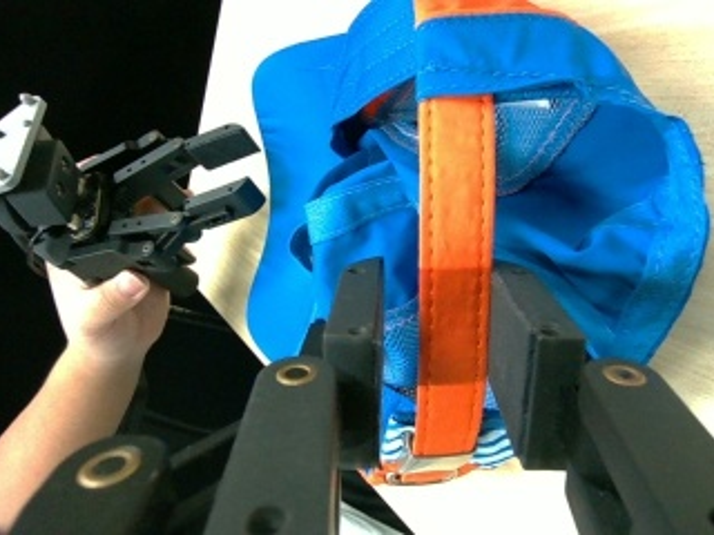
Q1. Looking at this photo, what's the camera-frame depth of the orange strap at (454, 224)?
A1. 3.6 inches

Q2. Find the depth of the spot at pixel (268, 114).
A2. 9.7 inches

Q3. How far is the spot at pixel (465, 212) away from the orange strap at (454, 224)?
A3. 0.1 inches

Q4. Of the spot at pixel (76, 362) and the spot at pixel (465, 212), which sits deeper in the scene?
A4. the spot at pixel (76, 362)

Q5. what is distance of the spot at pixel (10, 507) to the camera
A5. 15.3 inches

